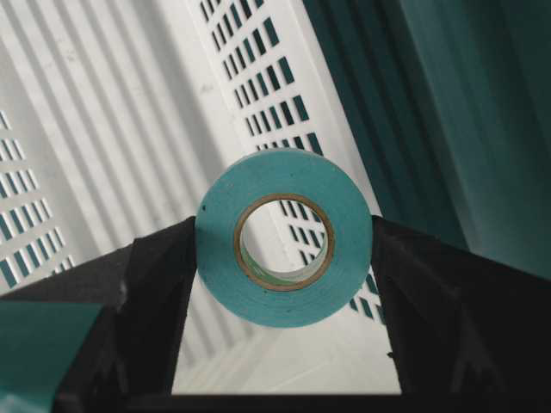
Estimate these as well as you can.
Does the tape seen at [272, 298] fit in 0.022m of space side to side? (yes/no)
No

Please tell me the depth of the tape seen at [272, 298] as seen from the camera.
0.156m

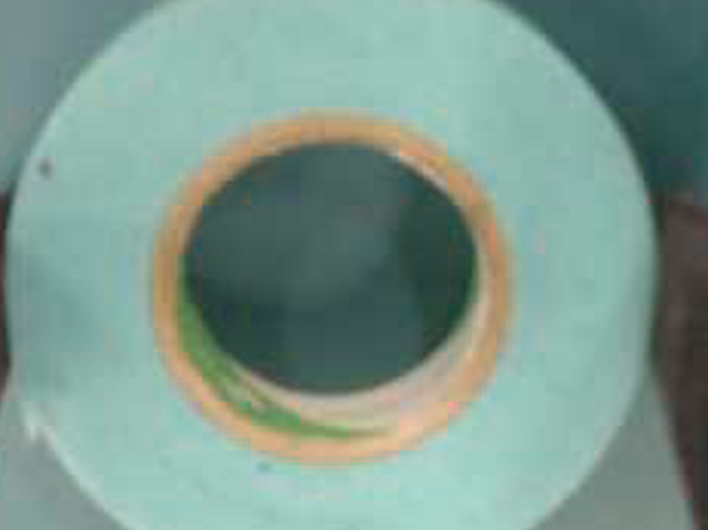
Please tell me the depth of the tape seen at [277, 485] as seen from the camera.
0.166m

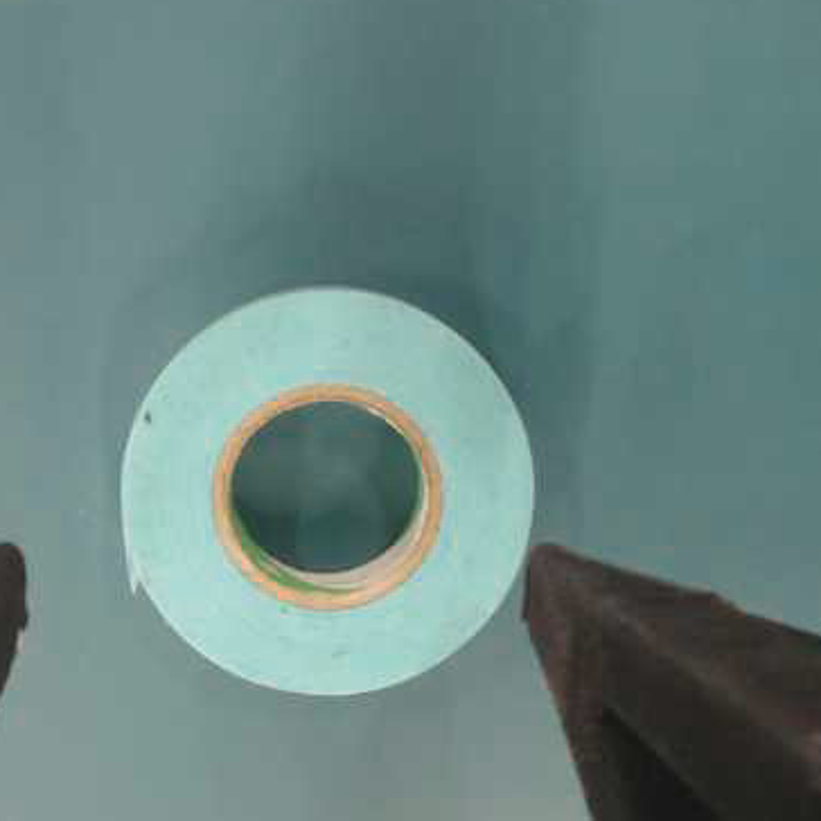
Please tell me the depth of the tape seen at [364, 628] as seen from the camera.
0.192m

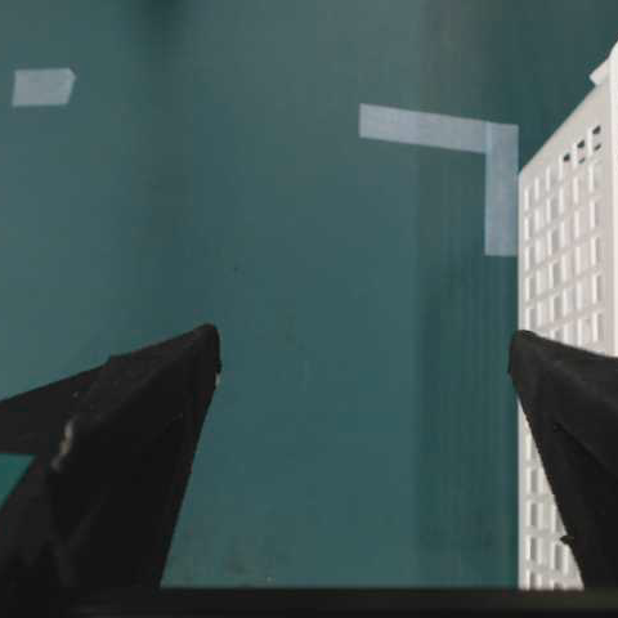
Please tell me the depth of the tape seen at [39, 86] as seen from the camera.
0.395m

